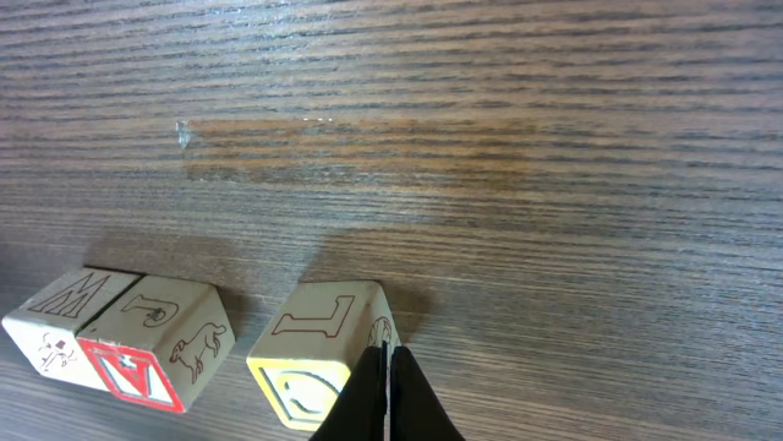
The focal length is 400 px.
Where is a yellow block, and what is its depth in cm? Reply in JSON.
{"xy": [312, 357], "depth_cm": 9.4}
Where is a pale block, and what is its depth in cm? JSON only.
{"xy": [55, 324], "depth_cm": 12.1}
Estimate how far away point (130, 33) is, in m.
0.10
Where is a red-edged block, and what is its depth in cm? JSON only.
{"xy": [160, 349], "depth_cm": 11.3}
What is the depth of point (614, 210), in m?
0.09
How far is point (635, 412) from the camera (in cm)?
11.8
